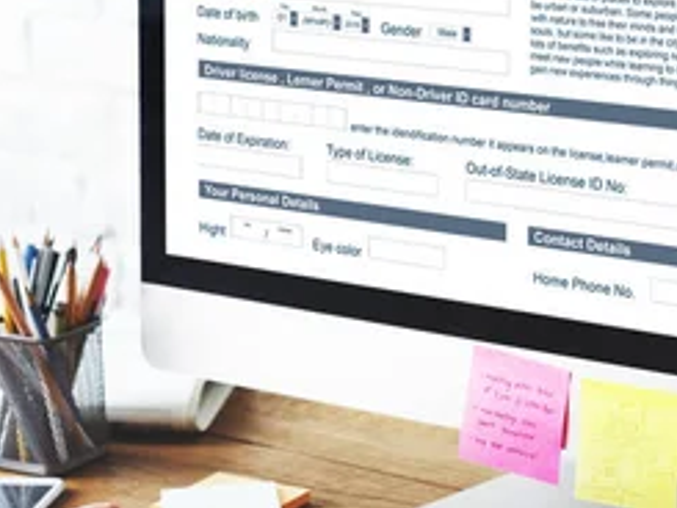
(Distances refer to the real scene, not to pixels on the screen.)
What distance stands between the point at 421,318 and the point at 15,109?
0.86 metres

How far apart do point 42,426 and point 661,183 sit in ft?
1.72

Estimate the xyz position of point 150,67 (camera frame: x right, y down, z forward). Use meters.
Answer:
(-0.13, -0.13, 1.58)

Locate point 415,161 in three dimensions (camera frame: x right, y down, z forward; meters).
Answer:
(0.05, -0.06, 1.45)

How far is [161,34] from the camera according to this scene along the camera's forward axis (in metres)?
1.57

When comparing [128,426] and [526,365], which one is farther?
[128,426]

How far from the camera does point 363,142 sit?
1472 mm

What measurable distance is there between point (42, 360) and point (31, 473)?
3.3 inches

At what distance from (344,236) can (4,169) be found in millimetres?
832

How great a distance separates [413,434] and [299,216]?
0.27 m

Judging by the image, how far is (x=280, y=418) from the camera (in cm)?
175

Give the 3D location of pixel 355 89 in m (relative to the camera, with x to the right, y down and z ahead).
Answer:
(0.01, -0.11, 1.47)

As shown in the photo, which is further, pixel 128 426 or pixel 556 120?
pixel 128 426

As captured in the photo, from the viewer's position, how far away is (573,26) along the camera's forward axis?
4.49 feet

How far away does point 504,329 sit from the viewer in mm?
1442

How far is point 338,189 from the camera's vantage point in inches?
58.7

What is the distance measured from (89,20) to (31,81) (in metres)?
0.10

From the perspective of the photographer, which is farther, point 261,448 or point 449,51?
point 261,448

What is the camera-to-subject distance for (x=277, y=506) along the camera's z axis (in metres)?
1.53

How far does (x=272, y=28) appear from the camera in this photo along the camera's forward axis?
150 cm

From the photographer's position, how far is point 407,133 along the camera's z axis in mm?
1449
